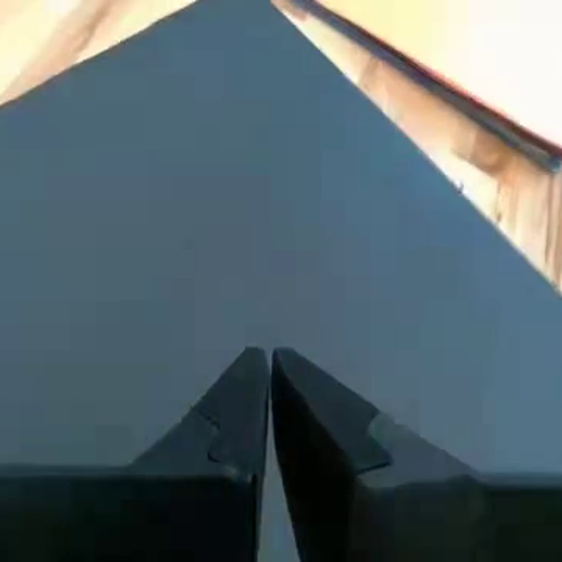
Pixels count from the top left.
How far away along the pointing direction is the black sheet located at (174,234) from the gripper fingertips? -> 6.6 cm
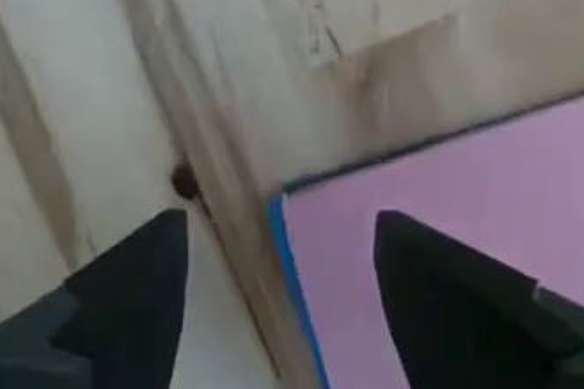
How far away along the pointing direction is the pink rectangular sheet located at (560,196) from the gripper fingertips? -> 2.7 cm
